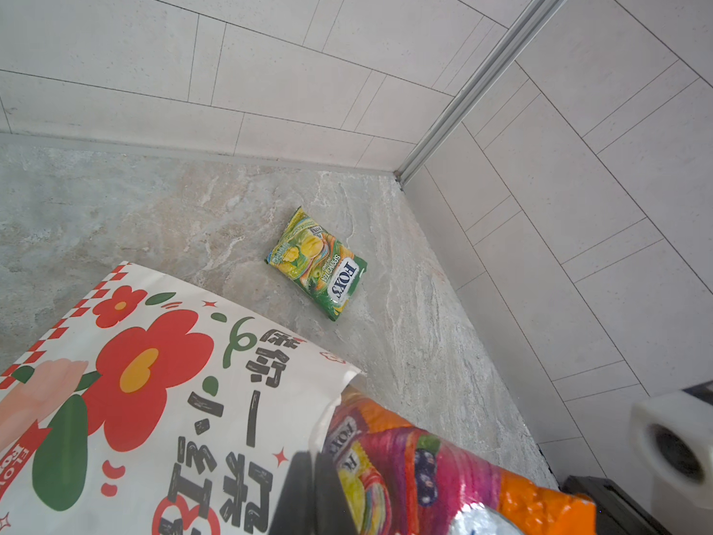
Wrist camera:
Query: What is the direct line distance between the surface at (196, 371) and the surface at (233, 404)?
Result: 0.035 m
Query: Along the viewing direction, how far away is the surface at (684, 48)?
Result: 0.532 m
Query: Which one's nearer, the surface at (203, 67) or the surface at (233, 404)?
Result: The surface at (233, 404)
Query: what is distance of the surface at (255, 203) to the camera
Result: 0.552 m
